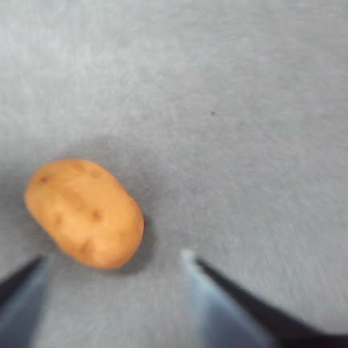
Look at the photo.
From the hand's current position, the potato at 85,213 is to the left.
Measured along the approach axis, the fingertips are short of the potato at 85,213 by 91 millimetres.
